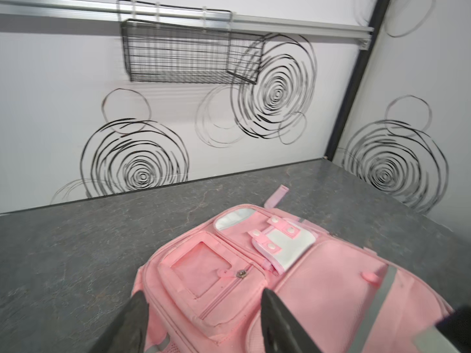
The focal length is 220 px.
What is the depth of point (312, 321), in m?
0.254
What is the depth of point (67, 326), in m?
0.344
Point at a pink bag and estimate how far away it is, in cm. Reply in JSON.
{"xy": [360, 305], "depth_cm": 26.4}
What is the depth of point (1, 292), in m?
0.385
